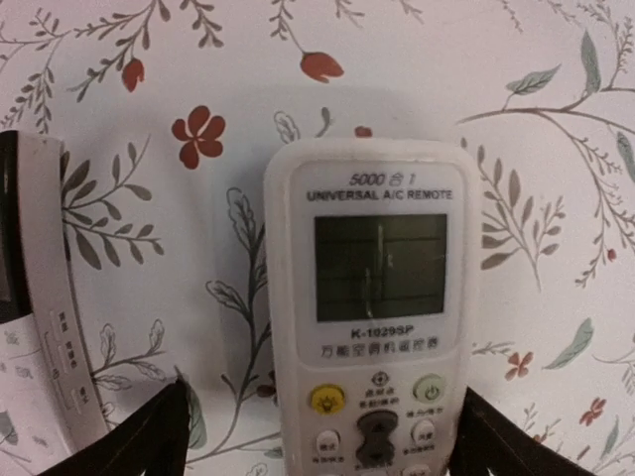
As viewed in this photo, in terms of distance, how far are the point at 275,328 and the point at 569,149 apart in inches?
4.34

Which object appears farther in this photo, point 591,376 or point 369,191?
point 591,376

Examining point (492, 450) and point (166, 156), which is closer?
point (492, 450)

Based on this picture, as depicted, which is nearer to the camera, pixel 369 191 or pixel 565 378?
pixel 369 191

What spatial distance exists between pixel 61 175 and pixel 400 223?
0.339ft

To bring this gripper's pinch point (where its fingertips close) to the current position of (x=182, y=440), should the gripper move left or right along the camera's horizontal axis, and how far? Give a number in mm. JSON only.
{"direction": "left", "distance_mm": 42}

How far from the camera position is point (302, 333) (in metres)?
0.070

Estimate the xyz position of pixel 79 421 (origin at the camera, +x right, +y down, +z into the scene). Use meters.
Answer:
(-0.078, 0.062, 0.081)

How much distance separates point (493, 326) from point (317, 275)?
6.9 centimetres

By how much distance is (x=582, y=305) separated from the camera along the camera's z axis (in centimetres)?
9.9

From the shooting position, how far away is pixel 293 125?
0.089 m

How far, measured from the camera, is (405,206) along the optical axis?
0.068 metres

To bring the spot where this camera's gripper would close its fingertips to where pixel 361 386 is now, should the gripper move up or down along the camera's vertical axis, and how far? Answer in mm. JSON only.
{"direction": "up", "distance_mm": 17}

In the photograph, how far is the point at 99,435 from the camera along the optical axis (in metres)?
0.090

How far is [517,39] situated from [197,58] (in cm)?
10.3

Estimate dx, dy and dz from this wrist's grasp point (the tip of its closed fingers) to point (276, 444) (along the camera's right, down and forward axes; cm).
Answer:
(-1.4, 2.0, 0.6)

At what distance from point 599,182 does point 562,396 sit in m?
0.087

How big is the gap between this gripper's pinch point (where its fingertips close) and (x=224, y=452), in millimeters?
42

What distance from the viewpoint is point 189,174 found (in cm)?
8.9

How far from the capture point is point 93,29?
0.270 feet

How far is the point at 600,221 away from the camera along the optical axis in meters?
0.095

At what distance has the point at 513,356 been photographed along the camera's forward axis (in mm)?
99

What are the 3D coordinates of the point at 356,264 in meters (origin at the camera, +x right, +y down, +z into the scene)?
(0.008, 0.006, 0.068)

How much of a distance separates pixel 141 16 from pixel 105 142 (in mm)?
43

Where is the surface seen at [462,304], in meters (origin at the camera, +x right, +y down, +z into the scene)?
(0.034, 0.016, 0.071)
